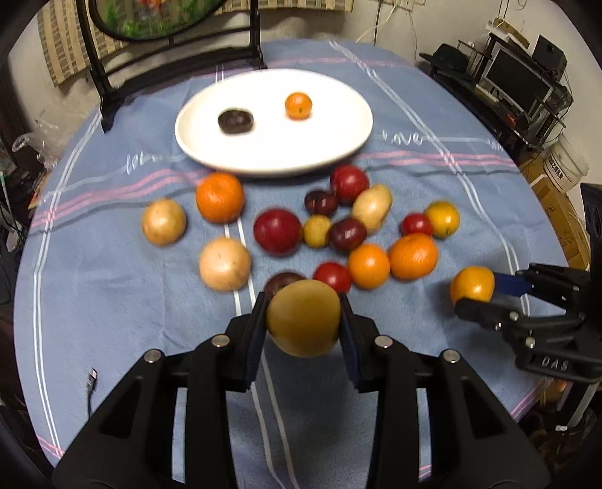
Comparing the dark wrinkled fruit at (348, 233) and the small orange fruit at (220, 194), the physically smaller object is the dark wrinkled fruit.
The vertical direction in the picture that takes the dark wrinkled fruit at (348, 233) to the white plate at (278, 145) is up.
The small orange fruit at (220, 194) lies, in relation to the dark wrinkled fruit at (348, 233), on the left side of it in the image.
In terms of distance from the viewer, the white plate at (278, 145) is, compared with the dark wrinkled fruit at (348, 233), farther.
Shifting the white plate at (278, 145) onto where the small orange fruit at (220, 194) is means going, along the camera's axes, 4.3 cm to the left, 7.3 cm down and 6.9 cm back.
